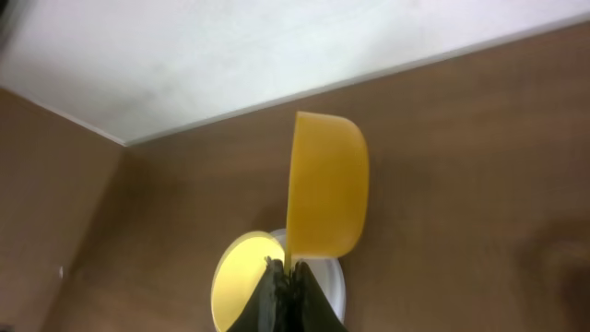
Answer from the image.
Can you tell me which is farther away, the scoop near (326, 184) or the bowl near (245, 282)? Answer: The bowl
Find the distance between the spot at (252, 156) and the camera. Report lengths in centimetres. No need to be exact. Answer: 57 cm
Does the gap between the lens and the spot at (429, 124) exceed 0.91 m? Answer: No
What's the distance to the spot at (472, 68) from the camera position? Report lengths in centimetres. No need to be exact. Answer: 38 cm
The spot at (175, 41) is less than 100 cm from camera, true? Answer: Yes
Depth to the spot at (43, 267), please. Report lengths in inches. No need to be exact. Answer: 32 in
